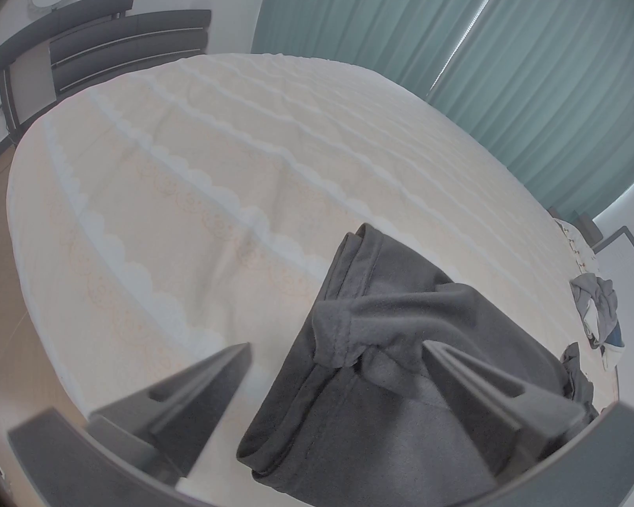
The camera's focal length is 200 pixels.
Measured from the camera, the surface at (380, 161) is 9.5 in away.
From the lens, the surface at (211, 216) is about 5.0 in away.
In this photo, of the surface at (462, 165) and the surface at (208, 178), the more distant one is the surface at (462, 165).
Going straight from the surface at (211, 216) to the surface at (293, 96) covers 11.2 in.
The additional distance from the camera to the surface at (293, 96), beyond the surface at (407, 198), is 2.7 in.
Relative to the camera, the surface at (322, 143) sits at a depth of 8.7 in.
